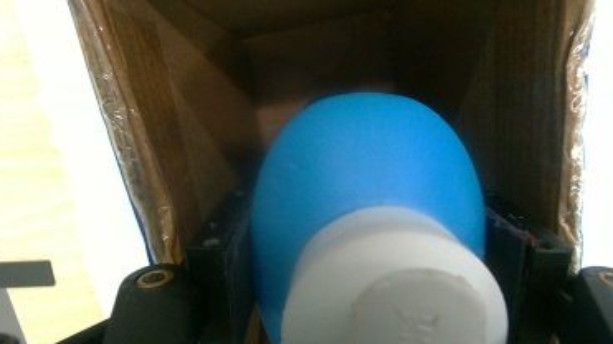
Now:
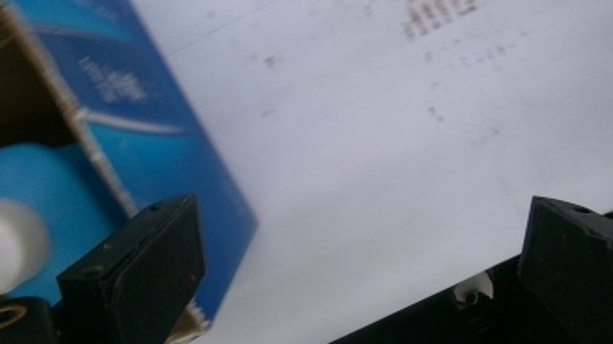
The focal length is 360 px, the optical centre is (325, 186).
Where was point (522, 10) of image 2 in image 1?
out of view
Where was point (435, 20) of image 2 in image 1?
out of view
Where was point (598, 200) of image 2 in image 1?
out of view
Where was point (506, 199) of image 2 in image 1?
out of view
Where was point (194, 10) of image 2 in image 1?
out of view
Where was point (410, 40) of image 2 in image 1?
out of view
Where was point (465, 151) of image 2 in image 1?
out of view
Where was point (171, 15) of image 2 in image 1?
out of view
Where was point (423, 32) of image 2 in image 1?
out of view
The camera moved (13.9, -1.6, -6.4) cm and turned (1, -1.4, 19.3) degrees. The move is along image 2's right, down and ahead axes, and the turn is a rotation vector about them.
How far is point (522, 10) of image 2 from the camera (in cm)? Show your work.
Same point in image 1: out of view, so can't triangulate
Depth ≈ 29.6 cm
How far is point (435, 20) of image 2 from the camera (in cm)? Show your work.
Same point in image 1: out of view, so can't triangulate
Depth ≈ 29.3 cm
